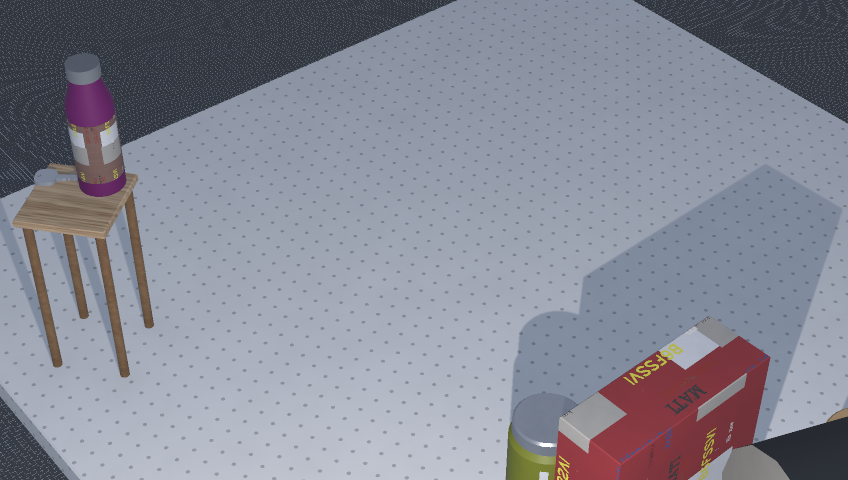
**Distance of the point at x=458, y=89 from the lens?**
The camera is 1.84 m from the point at x=458, y=89.

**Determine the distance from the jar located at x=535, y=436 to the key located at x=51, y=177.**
About 0.52 m, straight-line.

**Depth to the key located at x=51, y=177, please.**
I'd say 1.40 m.

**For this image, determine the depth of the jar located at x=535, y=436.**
1.21 m or so.

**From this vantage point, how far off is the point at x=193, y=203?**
It's 1.67 m away.

